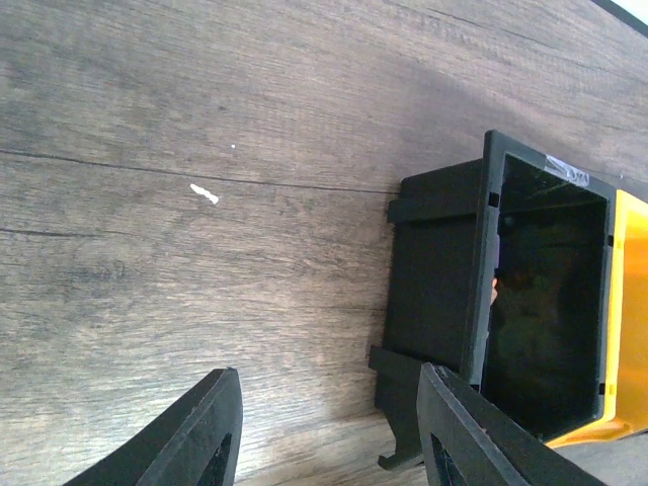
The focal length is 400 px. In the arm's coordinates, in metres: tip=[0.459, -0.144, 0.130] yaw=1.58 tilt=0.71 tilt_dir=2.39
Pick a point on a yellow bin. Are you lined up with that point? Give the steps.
Yellow bin: at (624, 417)
Spot straight below the gripper: (210, 328)
Gap right in the picture ≈ 0.314 m
Gap up in the picture ≈ -0.093 m
Picture right, in the arm's axes = (cos(yaw), sin(yaw)) = (cos(1.58), sin(1.58)) = (-0.009, 1.000)
Picture up, in the arm's axes = (-sin(yaw), cos(yaw)) = (-1.000, -0.009)
Move = gap right × picture right + gap up × picture up = 0.314 × (-0.009, 1.000) + (-0.093) × (-1.000, -0.009) = (0.090, 0.315) m
Target = tip + move = (0.459, -0.144) + (0.090, 0.315) = (0.549, 0.171) m
Distance to move = √(0.090² + 0.315²) = 0.328 m
Lined up (within 0.02 m)? 0.328 ≥ 0.02, so no
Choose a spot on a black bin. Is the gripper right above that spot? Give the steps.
Black bin: at (518, 217)
Spot straight below the gripper: (210, 328)
Gap right in the picture ≈ 0.219 m
Gap up in the picture ≈ 0.065 m
Picture right, in the arm's axes = (cos(yaw), sin(yaw)) = (cos(1.58), sin(1.58)) = (-0.009, 1.000)
Picture up, in the arm's axes = (-sin(yaw), cos(yaw)) = (-1.000, -0.009)
Move = gap right × picture right + gap up × picture up = 0.219 × (-0.009, 1.000) + 0.065 × (-1.000, -0.009) = (-0.067, 0.218) m
Target = tip + move = (0.459, -0.144) + (-0.067, 0.218) = (0.392, 0.074) m
Distance to move = √((-0.067)² + 0.218²) = 0.228 m
Lined up (within 0.02 m)? 0.228 ≥ 0.02, so no
